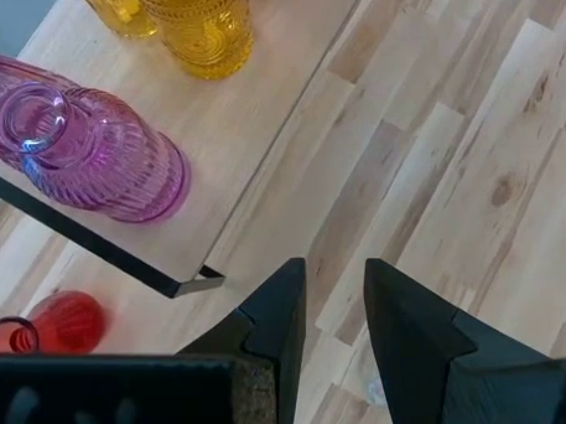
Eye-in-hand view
* **the small vase near 104,165 L/R of the fingertips:** left
* **the red vase near 62,329 forward offset from fingertips along the approach axis:** 190 millimeters
* **the red vase near 62,329 left-right relation to gripper:** left
* **wrist image vertical delta from the gripper axis to the red vase near 62,329:** 161 millimeters down
* **the small vase near 104,165 forward offset from fingertips along the approach axis:** 85 millimeters
* **wrist-cam vertical offset from the gripper's centerline to the small vase near 104,165:** 10 millimeters up
